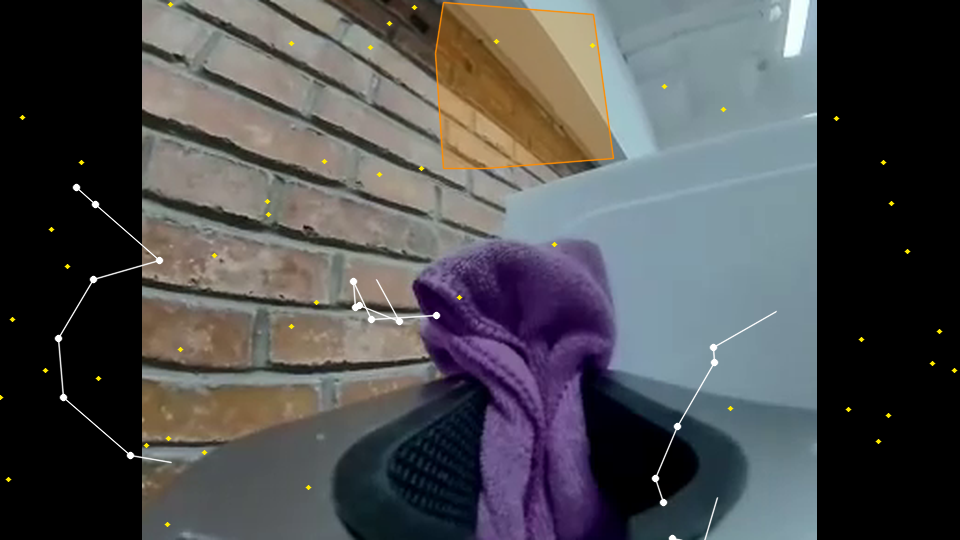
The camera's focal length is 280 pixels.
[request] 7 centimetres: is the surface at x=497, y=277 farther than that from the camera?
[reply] Yes
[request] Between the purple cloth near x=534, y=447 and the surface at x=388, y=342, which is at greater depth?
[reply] The surface at x=388, y=342, by depth.
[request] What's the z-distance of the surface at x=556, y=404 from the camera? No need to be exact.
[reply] About 9 centimetres from the camera.
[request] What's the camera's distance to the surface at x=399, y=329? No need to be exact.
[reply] 31 centimetres.
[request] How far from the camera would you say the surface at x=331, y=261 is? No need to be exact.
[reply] Close to 26 centimetres.
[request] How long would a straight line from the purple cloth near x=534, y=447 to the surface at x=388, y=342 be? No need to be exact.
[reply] ~24 centimetres
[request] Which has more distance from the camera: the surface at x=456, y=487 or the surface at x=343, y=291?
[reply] The surface at x=343, y=291, it's more distant.
